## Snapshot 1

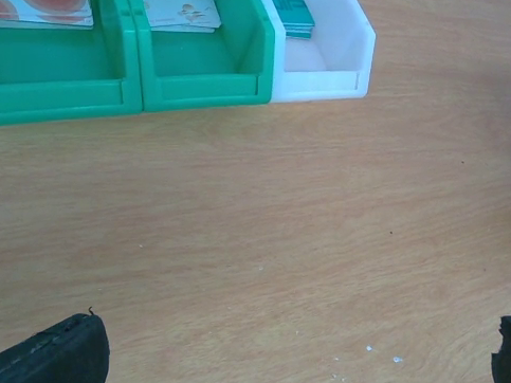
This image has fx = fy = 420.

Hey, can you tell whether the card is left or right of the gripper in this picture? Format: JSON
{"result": "left"}
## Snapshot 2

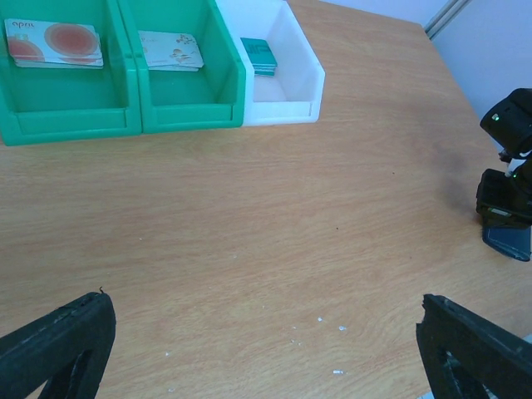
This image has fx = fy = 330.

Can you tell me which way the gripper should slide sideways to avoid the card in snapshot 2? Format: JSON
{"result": "right"}
